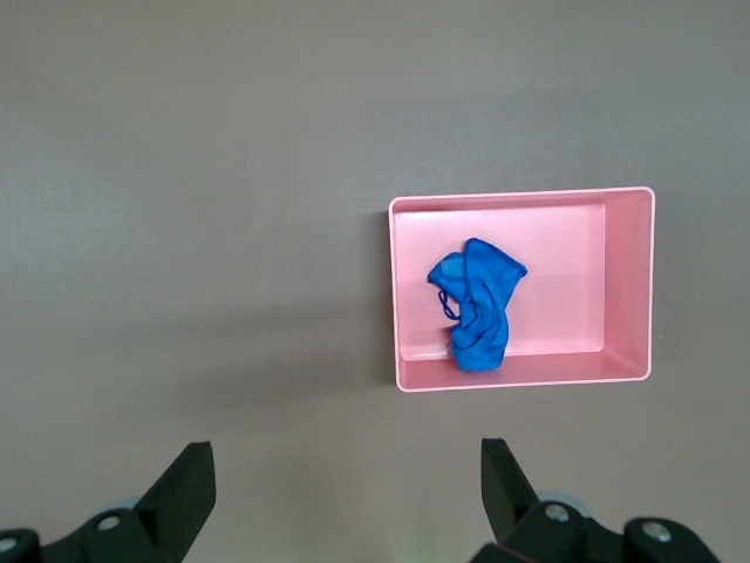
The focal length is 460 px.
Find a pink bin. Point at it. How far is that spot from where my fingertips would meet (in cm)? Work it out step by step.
Where the fingertips would meet: pixel (348, 448), depth ≈ 16.4 cm
Pink bin: pixel (579, 311), depth ≈ 65.5 cm
Ahead = object depth - fingertip depth = 65.5 - 16.4 = 49.1 cm
Right of the fingertips ≈ 30.3 cm
Down from the fingertips ≈ -1.9 cm
Distance = √(ahead² + right² + down²) = √(49.1² + 30.3² + (-1.9)²) = 57.7 cm
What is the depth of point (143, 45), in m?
0.612
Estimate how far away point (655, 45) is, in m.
0.609
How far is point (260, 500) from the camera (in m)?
0.696
